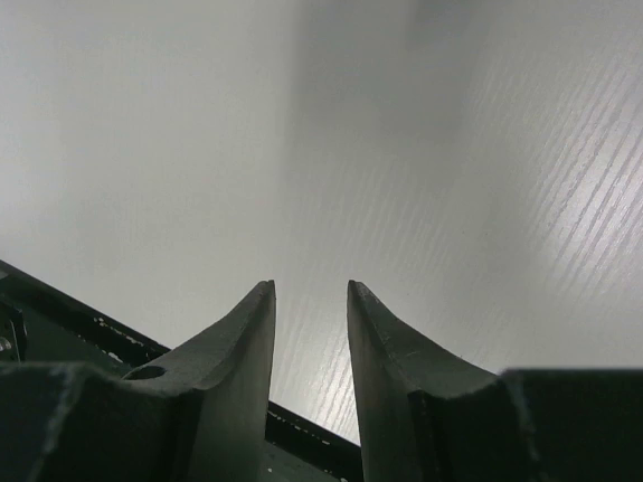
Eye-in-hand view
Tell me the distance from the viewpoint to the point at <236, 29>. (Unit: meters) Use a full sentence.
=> The photo places the point at <236, 29> at a depth of 0.216 m.
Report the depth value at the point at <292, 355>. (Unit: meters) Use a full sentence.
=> From the lens, the point at <292, 355> is about 0.287 m away.
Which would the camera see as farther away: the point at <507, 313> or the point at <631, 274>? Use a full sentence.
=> Of the pair the point at <507, 313> and the point at <631, 274>, the one farther out is the point at <507, 313>.
